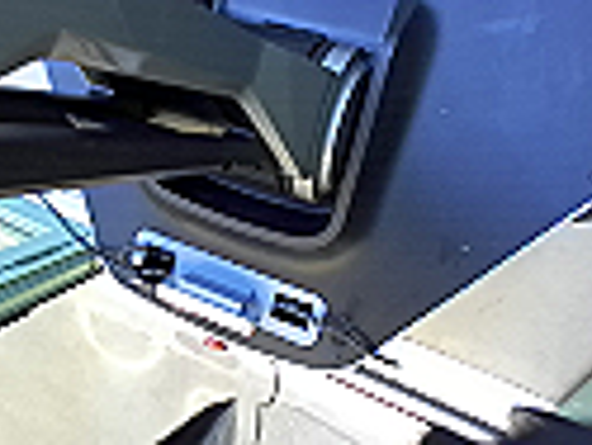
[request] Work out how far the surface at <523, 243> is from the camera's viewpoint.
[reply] 0.344 m
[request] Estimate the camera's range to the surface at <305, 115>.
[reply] 0.280 m
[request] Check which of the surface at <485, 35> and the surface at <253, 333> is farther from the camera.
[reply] the surface at <253, 333>
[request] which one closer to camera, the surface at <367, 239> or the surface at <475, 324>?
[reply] the surface at <367, 239>
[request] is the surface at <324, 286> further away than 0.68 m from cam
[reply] no
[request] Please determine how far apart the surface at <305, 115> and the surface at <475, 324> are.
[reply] 0.543 m
